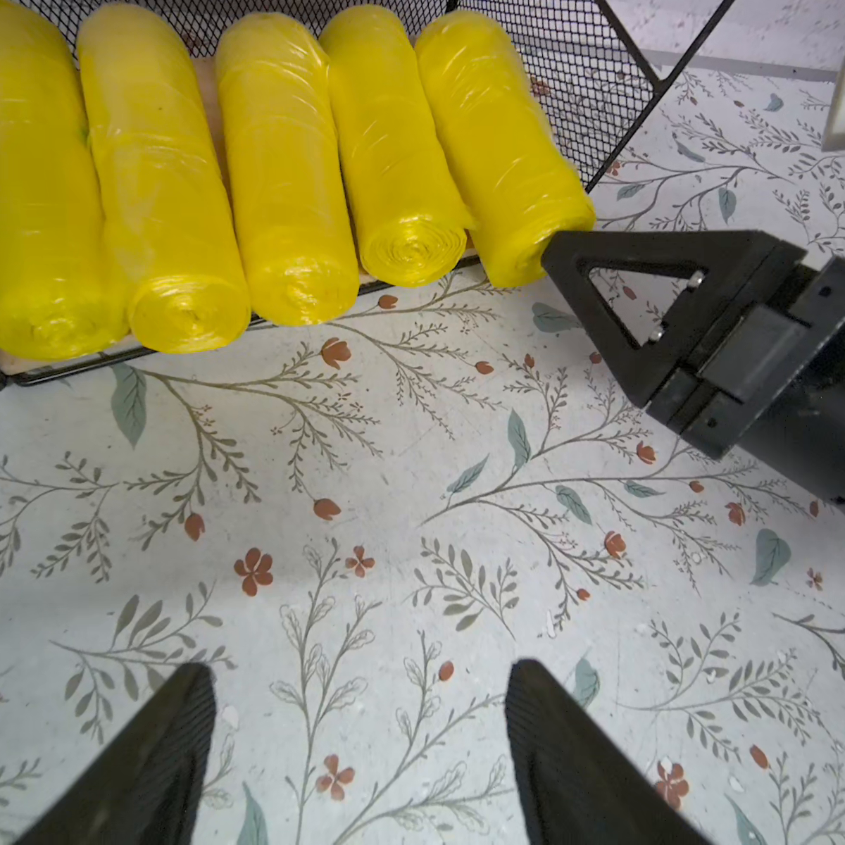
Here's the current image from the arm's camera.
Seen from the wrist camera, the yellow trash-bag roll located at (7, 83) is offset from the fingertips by 140 mm left.
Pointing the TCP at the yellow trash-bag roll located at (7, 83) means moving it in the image up.
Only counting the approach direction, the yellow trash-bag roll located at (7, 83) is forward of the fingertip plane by 155 mm.
